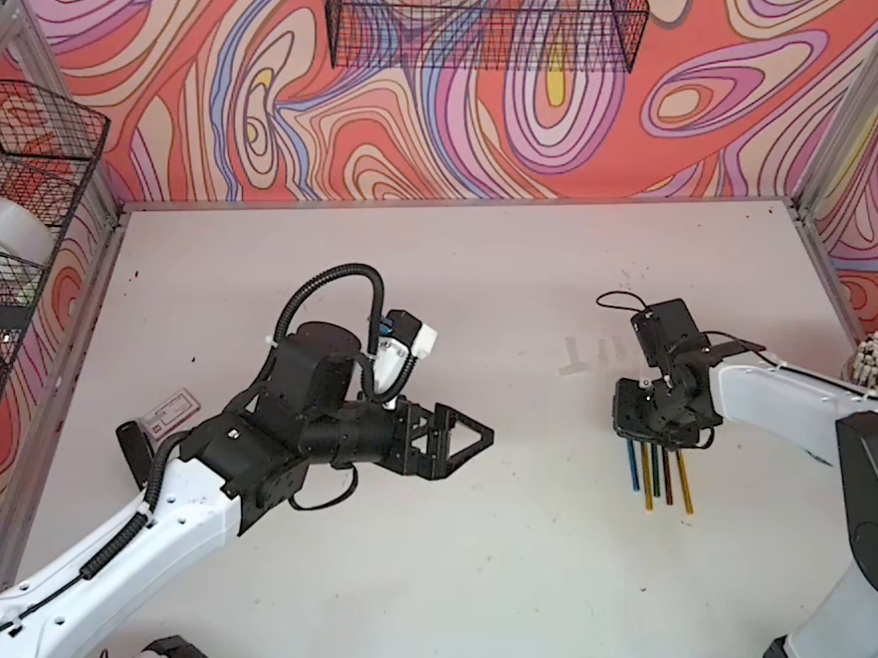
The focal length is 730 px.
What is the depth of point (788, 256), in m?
1.176
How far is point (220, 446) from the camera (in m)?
0.563
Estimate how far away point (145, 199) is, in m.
1.256
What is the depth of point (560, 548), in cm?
87.6
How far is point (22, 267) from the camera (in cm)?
72.5
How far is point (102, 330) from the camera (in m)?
1.078
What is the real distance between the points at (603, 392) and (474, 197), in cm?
42.4
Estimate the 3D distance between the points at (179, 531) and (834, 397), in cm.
49.5
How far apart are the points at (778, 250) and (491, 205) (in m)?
0.471
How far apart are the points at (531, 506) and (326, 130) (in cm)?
64.4
